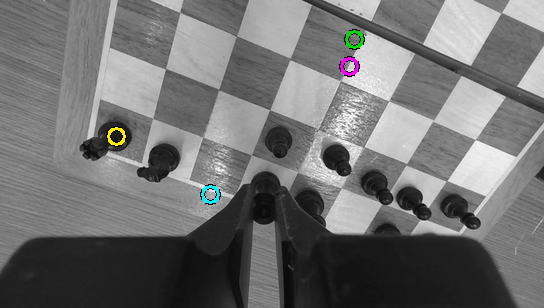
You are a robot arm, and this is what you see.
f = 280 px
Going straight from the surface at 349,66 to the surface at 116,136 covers 5.3 in.
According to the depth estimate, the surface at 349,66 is 5.9 in from the camera.
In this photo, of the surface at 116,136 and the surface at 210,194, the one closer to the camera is the surface at 116,136.
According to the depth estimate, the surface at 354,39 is 5.7 in from the camera.
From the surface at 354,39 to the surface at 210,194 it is 4.8 in.
